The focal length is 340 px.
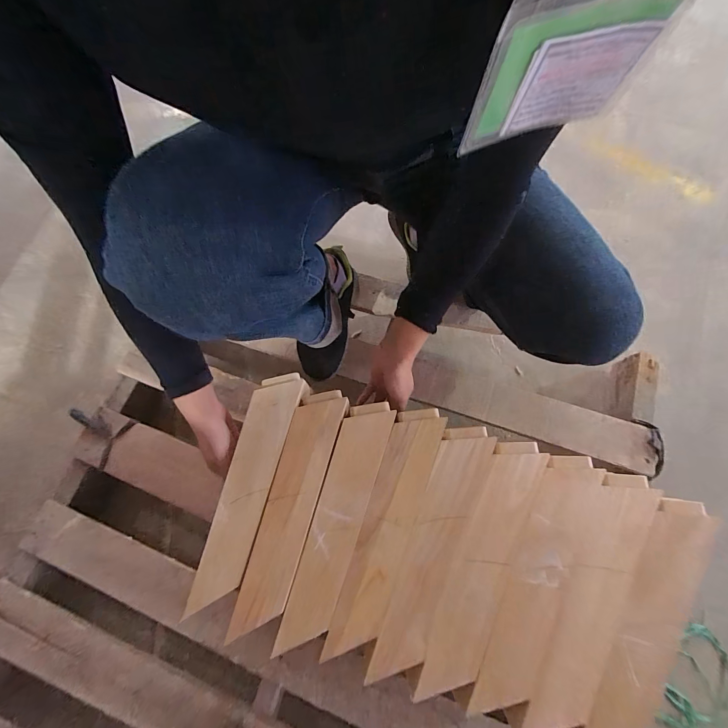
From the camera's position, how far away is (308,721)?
47.0cm

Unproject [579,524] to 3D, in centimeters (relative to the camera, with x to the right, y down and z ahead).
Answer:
(25.4, 18.9, 39.6)

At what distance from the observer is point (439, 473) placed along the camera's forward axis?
1.381ft

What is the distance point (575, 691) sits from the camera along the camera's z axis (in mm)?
345

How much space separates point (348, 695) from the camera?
46.5 cm

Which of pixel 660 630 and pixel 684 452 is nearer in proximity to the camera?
pixel 660 630

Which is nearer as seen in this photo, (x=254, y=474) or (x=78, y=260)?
(x=254, y=474)

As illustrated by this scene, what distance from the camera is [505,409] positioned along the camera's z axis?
0.590 m

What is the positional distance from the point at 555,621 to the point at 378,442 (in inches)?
10.68

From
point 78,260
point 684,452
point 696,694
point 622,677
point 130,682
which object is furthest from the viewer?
point 78,260

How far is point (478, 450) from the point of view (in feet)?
1.394

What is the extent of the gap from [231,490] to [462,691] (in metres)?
0.338

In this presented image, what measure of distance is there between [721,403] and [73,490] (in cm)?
122.7

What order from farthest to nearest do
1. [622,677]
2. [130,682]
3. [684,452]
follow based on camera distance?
[684,452] > [130,682] > [622,677]

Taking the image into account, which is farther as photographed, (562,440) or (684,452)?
(684,452)

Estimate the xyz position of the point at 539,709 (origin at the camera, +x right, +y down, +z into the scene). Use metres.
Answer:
(0.179, 0.354, 0.344)

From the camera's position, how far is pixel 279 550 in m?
0.401

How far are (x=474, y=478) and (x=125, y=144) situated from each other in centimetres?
48.9

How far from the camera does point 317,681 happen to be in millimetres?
476

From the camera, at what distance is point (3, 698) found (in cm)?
48.0

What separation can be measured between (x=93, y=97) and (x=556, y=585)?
2.051ft

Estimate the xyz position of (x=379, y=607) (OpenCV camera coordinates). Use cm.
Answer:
(1.8, 27.7, 38.3)

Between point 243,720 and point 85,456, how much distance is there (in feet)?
1.559
